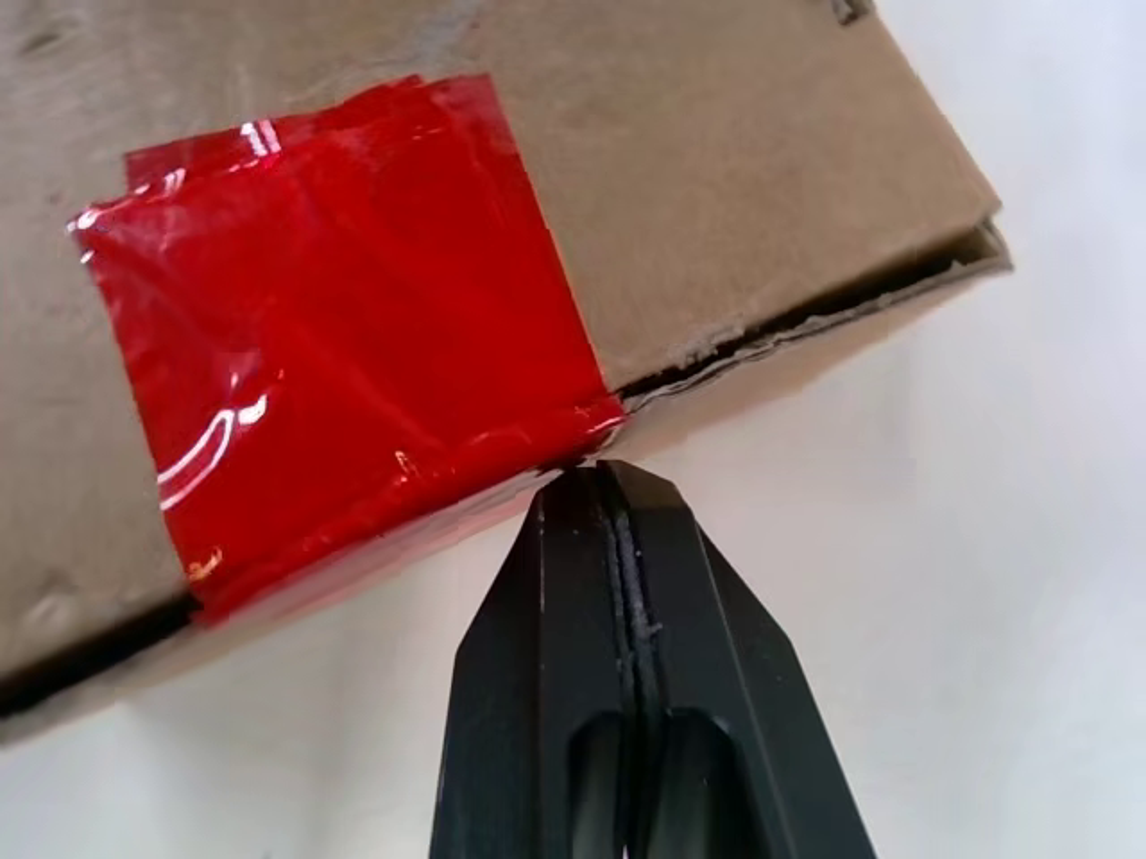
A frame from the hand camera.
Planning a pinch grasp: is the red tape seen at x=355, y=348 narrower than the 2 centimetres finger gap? no
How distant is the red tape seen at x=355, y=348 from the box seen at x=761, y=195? 5.1 centimetres
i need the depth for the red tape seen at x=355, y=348 7.1 centimetres
